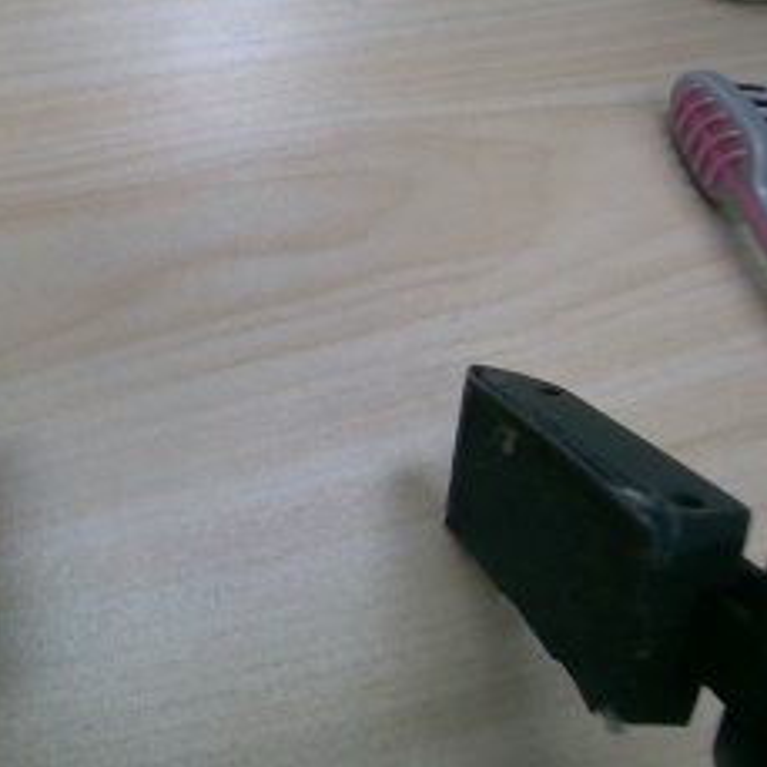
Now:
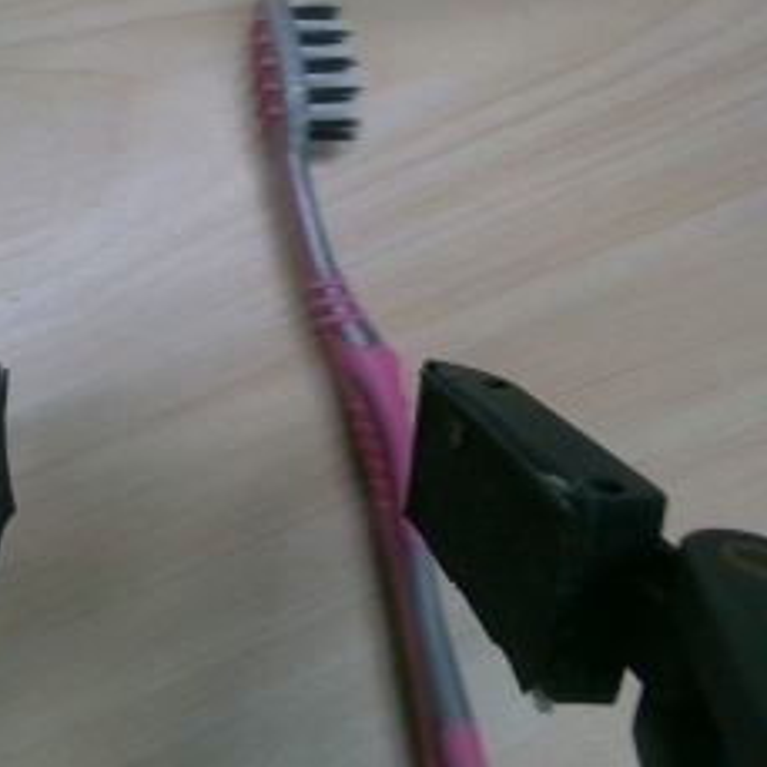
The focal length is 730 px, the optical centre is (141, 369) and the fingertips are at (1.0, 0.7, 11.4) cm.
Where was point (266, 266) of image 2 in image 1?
[742, 311]
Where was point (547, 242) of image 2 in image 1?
out of view
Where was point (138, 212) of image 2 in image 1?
[581, 253]
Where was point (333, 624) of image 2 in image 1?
out of view
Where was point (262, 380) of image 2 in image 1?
out of view
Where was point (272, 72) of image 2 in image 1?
[724, 124]
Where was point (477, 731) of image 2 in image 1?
out of view
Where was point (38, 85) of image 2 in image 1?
[455, 148]
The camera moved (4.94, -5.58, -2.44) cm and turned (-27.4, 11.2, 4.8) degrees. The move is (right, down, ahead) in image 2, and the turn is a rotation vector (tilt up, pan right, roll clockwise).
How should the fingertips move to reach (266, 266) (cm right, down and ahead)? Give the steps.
Match in image 1: (742, 311)
Lens distortion: small
With the camera's turn undone = (742, 311) rotated by (27.4, -11.2, -4.8) degrees = (590, -99)
Disparity in y = -99 - 266 = -365 px
Pixels from centre = -99 - 369 = -468 px
Depth = (focal length · move down - pixels from centre · move ahead) / disparity = (730 · (-5.58) - (-468) · (-2.44)) / (-365) = (-4073.4 - 1141.92) / (-365) = -5215.32 / (-365) = 14.3 cm
Right of the camera = (x - centre x) · depth / focal length = (266 - 141) · 14.3 / 730 = 2.4 cm
Down from the camera = (y - centre y) · depth / focal length = (266 - 369) · 14.3 / 730 = -2.0 cm
From the fingertips = (right, down, depth) - fingertips = (2.4, -2.0, 14.3) - (1.0, 0.7, 11.4) = (1.4, -2.7, 2.9) cm
Is that point where the fingertips would close? no
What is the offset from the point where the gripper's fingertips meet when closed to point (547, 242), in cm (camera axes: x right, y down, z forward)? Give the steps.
Match in image 1: out of view, so can't triangulate
Depth ≈ 15.3 cm
Right of the camera = (x - centre x) · depth / focal length = (547 - 141) · 15.3 / 730 = 8.5 cm
Down from the camera = (y - centre y) · depth / focal length = (242 - 369) · 15.3 / 730 = -2.7 cm
From the fingertips = (right, down, depth) - fingertips = (8.5, -2.7, 15.3) - (1.0, 0.7, 11.4) = (7.5, -3.4, 3.9) cm
Is that point where the fingertips would close? no
